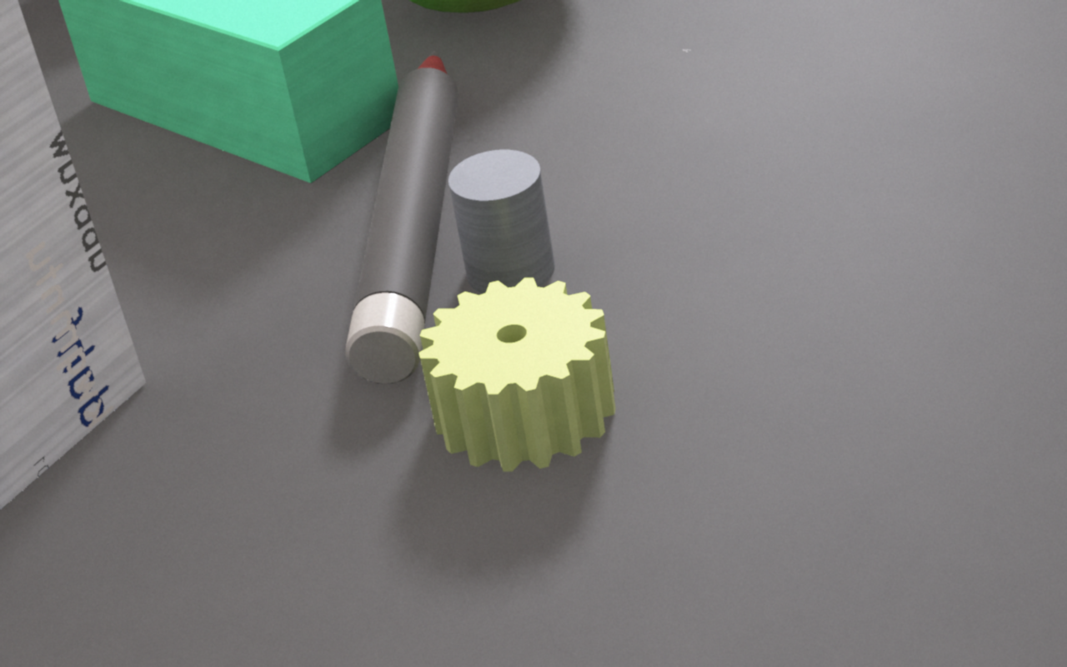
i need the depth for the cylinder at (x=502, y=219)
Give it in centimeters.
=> 44.6
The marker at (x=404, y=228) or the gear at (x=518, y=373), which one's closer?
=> gear
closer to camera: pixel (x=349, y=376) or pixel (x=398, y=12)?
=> pixel (x=349, y=376)
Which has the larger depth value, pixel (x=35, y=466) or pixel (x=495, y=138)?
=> pixel (x=495, y=138)
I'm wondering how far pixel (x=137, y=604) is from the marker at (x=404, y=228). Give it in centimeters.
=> 12.2
